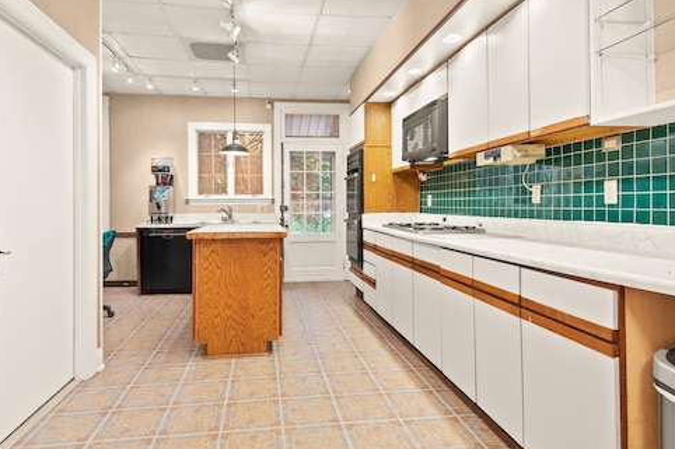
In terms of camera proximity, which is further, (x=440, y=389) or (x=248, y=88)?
(x=248, y=88)

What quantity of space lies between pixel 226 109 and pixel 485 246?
15.6 feet

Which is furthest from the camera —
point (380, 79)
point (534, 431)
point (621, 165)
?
point (380, 79)

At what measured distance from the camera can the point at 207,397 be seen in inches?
95.7

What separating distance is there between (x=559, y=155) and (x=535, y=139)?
1.11 ft

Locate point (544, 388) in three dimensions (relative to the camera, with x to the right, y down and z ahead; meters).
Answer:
(0.81, 0.64, 1.70)

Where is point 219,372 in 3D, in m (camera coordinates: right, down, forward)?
(-0.83, 1.02, 2.78)

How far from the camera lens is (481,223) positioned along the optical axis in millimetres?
3331

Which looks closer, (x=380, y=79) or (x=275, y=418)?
(x=275, y=418)

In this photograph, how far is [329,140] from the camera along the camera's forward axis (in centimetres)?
607

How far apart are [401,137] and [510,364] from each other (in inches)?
106

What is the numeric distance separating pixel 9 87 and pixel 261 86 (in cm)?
364

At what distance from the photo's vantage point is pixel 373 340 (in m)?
3.50

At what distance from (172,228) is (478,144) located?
404cm

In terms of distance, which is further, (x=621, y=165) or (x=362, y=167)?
(x=362, y=167)

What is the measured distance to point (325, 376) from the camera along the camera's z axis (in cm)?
276

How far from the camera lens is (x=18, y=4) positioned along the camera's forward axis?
5.80 feet

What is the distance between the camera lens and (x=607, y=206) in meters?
2.23

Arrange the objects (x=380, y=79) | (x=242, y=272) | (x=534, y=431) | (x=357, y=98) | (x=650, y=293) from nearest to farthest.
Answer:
(x=650, y=293), (x=534, y=431), (x=242, y=272), (x=380, y=79), (x=357, y=98)

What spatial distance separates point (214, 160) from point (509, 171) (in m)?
4.20

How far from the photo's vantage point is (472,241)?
2471 millimetres

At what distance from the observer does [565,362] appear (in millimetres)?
1588

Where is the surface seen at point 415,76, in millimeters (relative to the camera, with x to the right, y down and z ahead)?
(702, -1375, 3649)
